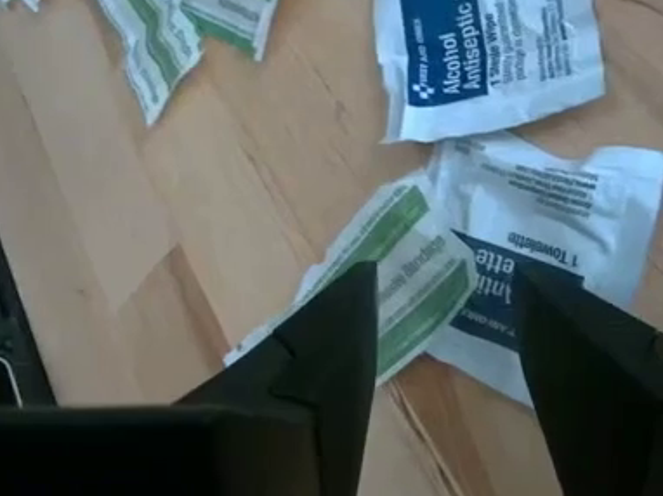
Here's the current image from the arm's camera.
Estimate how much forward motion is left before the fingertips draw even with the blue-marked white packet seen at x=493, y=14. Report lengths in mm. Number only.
32
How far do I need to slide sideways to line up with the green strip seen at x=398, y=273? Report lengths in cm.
left 1.1
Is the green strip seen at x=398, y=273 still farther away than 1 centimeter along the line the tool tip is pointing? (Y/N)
Y.
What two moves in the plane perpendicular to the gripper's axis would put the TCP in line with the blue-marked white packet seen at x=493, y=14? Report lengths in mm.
right 10 / up 47
